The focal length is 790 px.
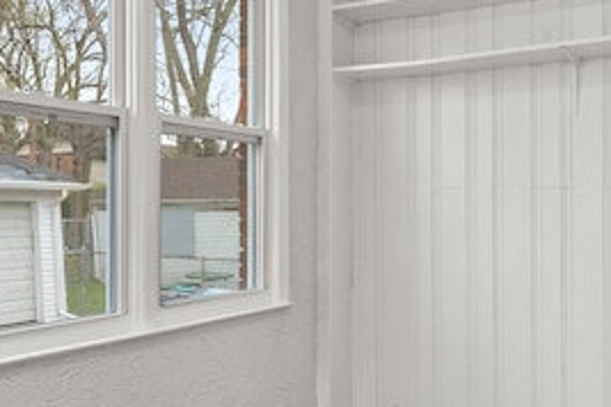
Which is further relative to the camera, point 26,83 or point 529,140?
point 529,140

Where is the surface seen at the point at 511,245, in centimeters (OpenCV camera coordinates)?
(93, 19, 357)

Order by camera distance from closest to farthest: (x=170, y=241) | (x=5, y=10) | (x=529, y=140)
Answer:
1. (x=5, y=10)
2. (x=170, y=241)
3. (x=529, y=140)

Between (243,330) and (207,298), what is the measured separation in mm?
218

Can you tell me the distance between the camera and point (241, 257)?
346cm

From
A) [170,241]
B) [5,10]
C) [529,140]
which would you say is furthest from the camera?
[529,140]

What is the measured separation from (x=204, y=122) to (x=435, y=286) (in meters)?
1.39

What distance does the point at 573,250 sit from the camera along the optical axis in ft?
11.3

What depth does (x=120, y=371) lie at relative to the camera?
2.65 metres

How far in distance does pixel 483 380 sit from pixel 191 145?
5.67 ft

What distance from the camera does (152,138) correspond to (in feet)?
9.21

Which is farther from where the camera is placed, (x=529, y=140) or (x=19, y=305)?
(x=529, y=140)

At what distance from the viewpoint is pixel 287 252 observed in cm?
355

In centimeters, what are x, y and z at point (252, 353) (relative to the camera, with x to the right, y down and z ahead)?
(-22, 64, 332)

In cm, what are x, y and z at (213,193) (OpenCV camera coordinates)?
(-38, -4, 327)

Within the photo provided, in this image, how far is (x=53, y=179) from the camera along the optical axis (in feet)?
8.25

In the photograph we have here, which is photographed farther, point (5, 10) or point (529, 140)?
point (529, 140)

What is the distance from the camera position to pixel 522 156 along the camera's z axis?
3542 millimetres

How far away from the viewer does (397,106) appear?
12.7ft

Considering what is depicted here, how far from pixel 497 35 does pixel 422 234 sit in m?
0.98

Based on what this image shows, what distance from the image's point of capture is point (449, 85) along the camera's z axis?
372cm

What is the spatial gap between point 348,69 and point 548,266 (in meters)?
1.28

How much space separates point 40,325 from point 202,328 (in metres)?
0.74
